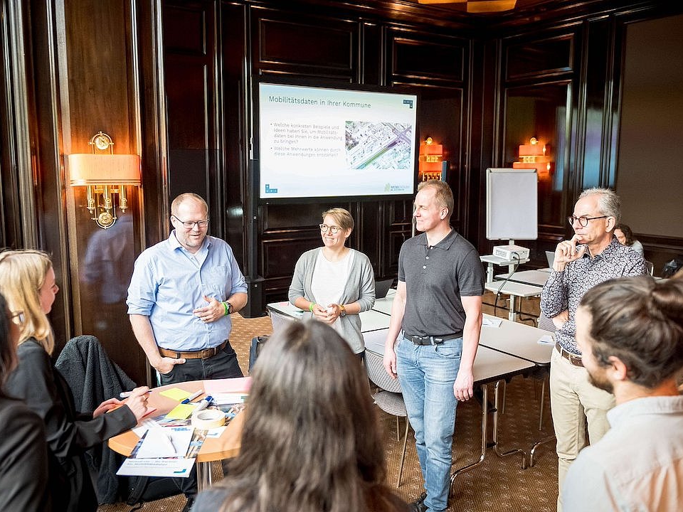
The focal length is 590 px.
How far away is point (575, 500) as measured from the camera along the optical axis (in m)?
1.27

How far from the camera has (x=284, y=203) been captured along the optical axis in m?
7.46

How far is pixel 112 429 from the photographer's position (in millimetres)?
2103

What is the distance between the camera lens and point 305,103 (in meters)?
7.33

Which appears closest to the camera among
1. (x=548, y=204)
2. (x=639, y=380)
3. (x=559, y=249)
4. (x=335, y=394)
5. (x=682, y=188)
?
(x=335, y=394)

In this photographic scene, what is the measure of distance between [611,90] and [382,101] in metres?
2.96

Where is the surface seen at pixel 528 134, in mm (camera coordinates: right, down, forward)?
(2768, -1805, 8814)

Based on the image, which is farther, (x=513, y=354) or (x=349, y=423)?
(x=513, y=354)

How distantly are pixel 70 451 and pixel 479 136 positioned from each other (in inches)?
324

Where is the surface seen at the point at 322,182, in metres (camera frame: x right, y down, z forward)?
(-0.25, -0.96, 7.66)

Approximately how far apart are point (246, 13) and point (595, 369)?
22.0 ft

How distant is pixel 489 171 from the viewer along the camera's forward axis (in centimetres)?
779

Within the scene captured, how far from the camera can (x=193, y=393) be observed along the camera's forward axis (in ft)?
8.62

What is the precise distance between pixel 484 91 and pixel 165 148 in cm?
631

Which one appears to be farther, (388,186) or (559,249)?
(388,186)

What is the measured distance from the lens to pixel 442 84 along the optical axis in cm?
870

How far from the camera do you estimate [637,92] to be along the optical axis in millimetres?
7596

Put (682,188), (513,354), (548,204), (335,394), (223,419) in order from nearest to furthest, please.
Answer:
1. (335,394)
2. (223,419)
3. (513,354)
4. (682,188)
5. (548,204)

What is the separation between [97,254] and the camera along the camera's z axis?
12.8 ft

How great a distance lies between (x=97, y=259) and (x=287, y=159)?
12.3ft

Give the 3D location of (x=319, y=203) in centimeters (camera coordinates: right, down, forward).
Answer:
(-29, -70, 776)

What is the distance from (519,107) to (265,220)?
423cm
